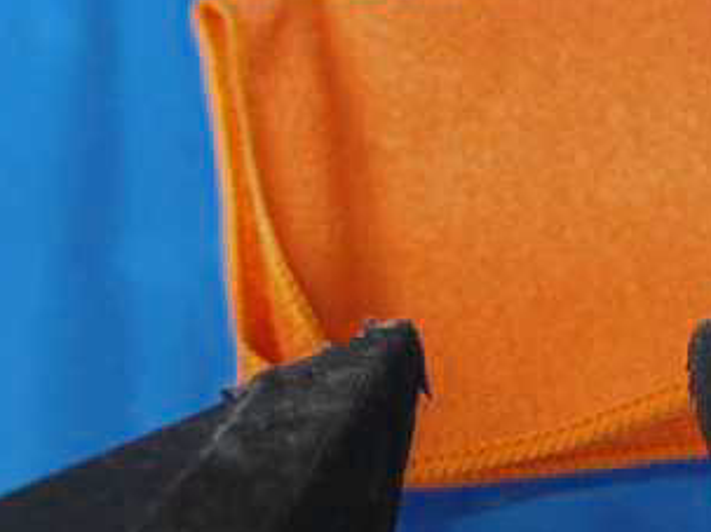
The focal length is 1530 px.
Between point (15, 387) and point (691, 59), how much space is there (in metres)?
0.180

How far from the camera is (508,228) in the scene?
0.353 meters

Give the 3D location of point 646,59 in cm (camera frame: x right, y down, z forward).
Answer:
(7.3, -5.2, 37.8)

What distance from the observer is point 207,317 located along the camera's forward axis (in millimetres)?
356

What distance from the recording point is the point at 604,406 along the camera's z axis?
326 millimetres

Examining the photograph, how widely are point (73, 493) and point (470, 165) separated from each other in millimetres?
272

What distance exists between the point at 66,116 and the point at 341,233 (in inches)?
3.56

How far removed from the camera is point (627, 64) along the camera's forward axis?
1.238 ft

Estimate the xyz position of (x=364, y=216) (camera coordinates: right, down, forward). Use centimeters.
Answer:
(0.2, -1.1, 35.6)

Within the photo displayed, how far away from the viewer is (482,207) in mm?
357

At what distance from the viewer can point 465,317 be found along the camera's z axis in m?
0.341

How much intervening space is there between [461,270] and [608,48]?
0.076 meters

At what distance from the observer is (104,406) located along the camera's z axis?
0.344 m

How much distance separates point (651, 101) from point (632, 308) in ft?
0.197

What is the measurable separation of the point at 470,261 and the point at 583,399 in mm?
43

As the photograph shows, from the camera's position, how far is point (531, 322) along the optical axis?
339 mm

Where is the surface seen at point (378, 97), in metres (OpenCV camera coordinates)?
(0.006, -0.041, 0.376)

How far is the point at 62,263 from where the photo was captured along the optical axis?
0.370 meters
